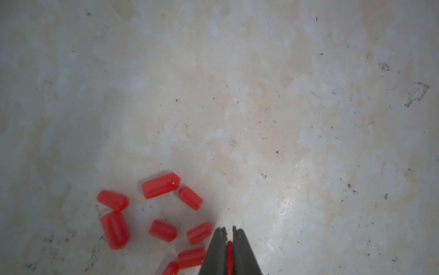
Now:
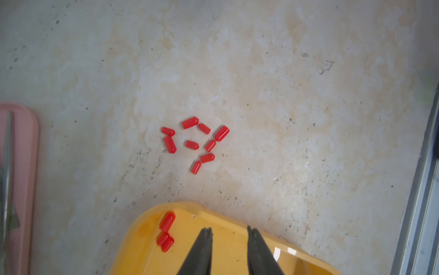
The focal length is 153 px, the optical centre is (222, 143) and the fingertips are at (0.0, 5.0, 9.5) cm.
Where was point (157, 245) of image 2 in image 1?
out of view
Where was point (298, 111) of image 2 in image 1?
[364, 172]
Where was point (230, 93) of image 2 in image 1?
[247, 127]
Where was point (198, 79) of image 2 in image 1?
[185, 92]
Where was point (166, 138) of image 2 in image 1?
[109, 217]
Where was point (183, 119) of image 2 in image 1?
[147, 176]
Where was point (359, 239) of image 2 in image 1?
out of view
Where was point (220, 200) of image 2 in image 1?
out of view
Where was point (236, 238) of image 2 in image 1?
out of view
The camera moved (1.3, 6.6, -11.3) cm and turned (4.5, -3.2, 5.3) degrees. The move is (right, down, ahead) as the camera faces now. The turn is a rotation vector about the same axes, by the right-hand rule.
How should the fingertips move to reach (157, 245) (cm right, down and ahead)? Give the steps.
Match in image 1: out of view, so can't triangulate
Estimated depth ≈ 19.9 cm
Right of the camera ≈ -8.5 cm
Down from the camera ≈ 12.4 cm
Offset = (right, down, depth) - fingertips = (-8.5, 12.4, 19.9) - (0.0, 5.0, 9.5) = (-8.5, 7.4, 10.4) cm
Is that point where the fingertips would close? no
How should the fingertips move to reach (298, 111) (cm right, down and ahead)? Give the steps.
Match in image 1: (364, 172)
Lens distortion: small
Corrected for the turn = (364, 172) rotated by (-4.5, 3.2, -5.3) degrees = (386, 172)
Parallax in x = 386 - 298 = 88 px
Pixels from centre = 386 - 222 = 164 px
Depth = (focal length * move right - pixels from centre * move ahead) / parallax = (153 * 1.3 - 164 * (-11.3)) / 88 = (198.9 - (-1853.2)) / 88 = 2052.1 / 88 = 23.3 cm
Right of the camera ≈ 11.6 cm
Down from the camera ≈ -4.5 cm
Offset = (right, down, depth) - fingertips = (11.6, -4.5, 23.3) - (0.0, 5.0, 9.5) = (11.6, -9.5, 13.8) cm
Is that point where the fingertips would close? no
